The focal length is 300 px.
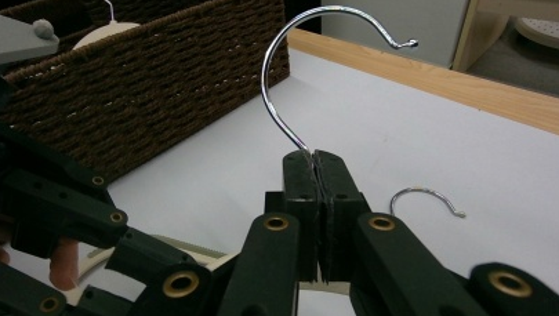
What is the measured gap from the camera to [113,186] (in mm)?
297

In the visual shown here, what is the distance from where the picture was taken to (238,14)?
30.9 centimetres

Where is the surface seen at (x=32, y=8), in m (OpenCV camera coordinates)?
(-0.321, -0.194, 0.393)

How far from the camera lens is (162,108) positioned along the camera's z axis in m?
0.296

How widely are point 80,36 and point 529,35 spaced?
1.844m

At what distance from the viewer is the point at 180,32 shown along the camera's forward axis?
0.277 metres

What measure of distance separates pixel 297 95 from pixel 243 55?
80 mm

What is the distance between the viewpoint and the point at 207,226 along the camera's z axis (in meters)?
0.248

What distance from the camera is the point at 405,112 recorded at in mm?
316

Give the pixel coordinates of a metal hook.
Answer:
[267, 73]

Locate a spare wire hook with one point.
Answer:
[439, 195]

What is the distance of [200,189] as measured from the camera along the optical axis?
0.278m

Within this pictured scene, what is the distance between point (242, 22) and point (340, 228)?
0.290 meters

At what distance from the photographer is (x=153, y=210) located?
26.8 centimetres

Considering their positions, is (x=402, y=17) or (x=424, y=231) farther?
(x=402, y=17)

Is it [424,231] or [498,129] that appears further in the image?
[498,129]

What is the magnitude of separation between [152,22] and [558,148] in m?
0.366

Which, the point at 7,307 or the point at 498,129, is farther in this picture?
the point at 498,129

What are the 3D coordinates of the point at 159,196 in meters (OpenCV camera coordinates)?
(-0.111, 0.036, 0.279)
